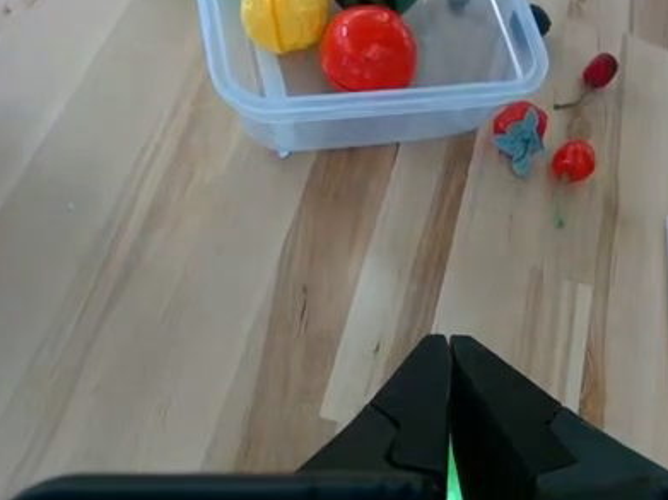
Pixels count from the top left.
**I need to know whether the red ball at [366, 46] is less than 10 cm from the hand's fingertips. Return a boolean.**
False

